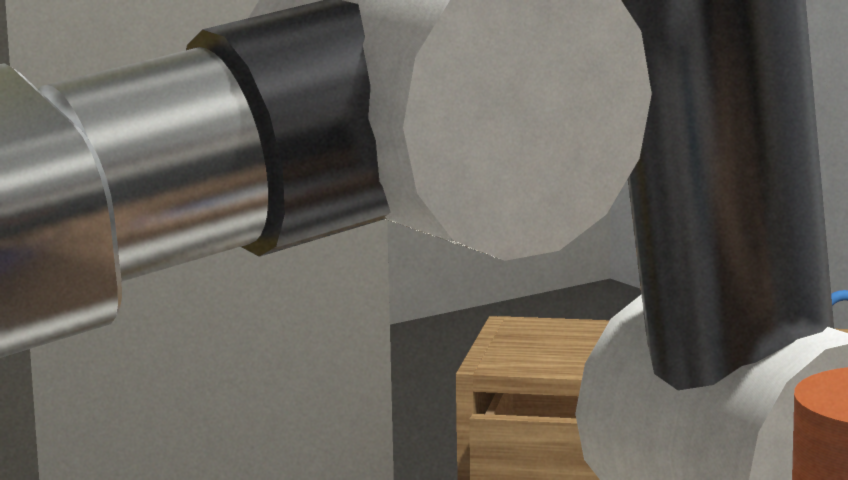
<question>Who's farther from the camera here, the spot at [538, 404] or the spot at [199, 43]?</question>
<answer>The spot at [538, 404], I'd say.</answer>
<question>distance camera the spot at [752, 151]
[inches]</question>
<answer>That's 26.8 inches.</answer>
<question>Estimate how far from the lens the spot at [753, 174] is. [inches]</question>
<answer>26.9 inches from the camera.</answer>
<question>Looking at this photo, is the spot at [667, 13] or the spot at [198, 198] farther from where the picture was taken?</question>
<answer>The spot at [667, 13] is further away.</answer>
